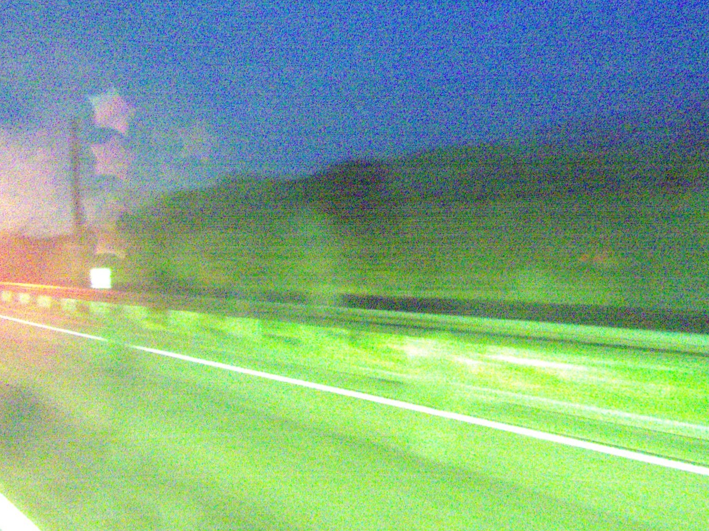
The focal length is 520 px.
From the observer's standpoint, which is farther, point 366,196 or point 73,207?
point 73,207

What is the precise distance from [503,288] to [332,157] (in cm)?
357

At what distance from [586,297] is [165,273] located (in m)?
9.81

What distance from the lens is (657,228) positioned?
5791mm

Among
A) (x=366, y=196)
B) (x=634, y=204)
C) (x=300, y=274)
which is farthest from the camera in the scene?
(x=300, y=274)

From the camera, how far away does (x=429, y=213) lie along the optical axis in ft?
24.9

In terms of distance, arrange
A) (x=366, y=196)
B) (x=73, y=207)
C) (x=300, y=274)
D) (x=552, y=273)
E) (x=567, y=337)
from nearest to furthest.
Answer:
(x=567, y=337), (x=552, y=273), (x=366, y=196), (x=300, y=274), (x=73, y=207)

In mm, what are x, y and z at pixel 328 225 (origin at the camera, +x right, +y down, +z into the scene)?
(-452, -669, 8990)

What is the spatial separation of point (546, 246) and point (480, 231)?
2.97 feet

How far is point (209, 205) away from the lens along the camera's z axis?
1166cm

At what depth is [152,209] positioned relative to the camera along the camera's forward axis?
13144 mm

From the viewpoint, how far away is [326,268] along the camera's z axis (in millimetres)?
9108

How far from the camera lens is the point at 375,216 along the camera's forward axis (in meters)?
8.27

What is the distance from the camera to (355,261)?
28.4ft

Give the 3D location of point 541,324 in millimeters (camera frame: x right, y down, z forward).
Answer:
(1983, 613, 5588)

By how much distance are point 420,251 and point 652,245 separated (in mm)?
3069

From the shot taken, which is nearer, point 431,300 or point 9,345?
point 431,300

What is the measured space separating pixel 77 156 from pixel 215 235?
818 inches

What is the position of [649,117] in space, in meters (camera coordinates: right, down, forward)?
(3.27, -1.60, 5.77)

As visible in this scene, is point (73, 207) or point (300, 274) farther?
point (73, 207)

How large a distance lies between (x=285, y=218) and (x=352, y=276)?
1.83m

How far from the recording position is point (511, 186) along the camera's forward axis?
23.3 ft

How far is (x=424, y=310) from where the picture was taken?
304 inches
